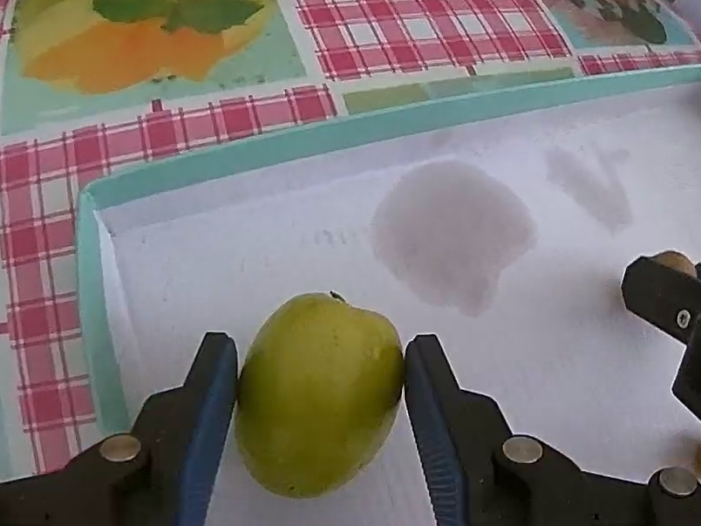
Moving the white tray at pixel (x=622, y=168) away from the photo's centre by pulling: which side is the puller on, left or right?
Answer: right
Which of the image's two halves, right or left, should you print if you want the part of the white tray at pixel (x=622, y=168) out of the print?
Answer: left
